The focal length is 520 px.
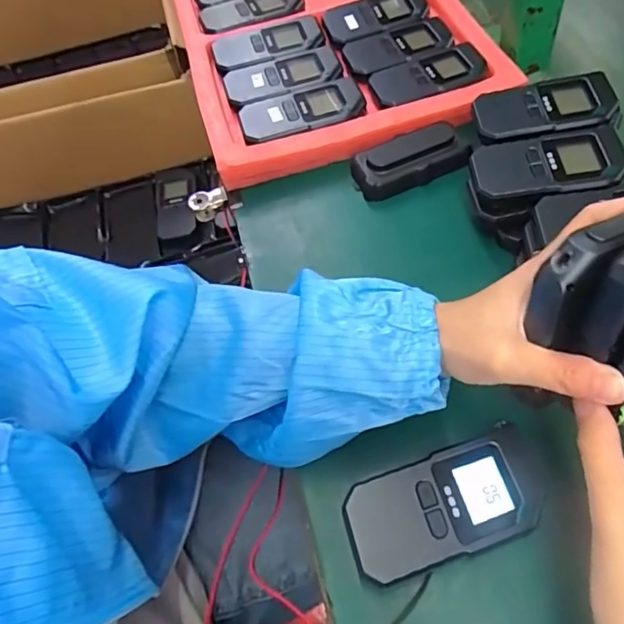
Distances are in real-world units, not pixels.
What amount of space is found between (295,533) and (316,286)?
31.8 centimetres

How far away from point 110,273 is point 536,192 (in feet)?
0.969

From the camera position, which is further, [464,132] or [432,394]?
[464,132]

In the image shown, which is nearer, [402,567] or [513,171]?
[402,567]

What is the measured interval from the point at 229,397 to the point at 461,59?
375 mm

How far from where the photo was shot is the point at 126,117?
719 millimetres

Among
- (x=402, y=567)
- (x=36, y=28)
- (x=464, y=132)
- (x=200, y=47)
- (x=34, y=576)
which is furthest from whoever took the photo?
(x=36, y=28)

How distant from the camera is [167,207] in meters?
0.710

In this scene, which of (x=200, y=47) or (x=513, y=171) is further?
(x=200, y=47)

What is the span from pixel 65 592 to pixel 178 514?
0.731 ft

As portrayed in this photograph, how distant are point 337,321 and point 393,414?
0.201 ft

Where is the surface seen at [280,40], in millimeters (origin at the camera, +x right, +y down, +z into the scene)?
(-33, -285, 531)

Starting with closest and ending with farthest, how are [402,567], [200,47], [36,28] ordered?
[402,567] → [200,47] → [36,28]

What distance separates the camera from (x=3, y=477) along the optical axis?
25.3 cm

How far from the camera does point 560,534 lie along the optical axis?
12.00 inches

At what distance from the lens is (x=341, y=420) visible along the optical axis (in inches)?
12.04

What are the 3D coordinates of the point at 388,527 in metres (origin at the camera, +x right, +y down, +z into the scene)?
(0.045, 0.118, 0.305)

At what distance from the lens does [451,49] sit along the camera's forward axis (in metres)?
0.482

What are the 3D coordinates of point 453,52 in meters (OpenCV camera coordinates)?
(0.140, -0.257, 0.479)

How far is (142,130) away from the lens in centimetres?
75.7

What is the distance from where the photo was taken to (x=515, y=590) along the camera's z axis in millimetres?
306

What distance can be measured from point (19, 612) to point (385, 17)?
1.805ft

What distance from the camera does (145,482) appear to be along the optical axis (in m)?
0.498
